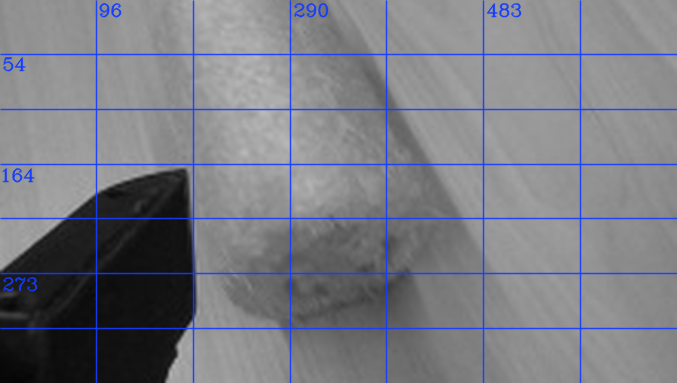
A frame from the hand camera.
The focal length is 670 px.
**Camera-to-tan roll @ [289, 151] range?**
5.2 in

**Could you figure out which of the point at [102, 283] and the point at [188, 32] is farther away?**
the point at [188, 32]

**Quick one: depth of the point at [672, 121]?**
7.2 in

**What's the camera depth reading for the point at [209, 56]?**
5.9 in

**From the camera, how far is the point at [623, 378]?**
6.0 in

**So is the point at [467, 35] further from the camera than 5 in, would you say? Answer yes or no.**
yes

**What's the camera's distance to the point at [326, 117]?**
5.4 in

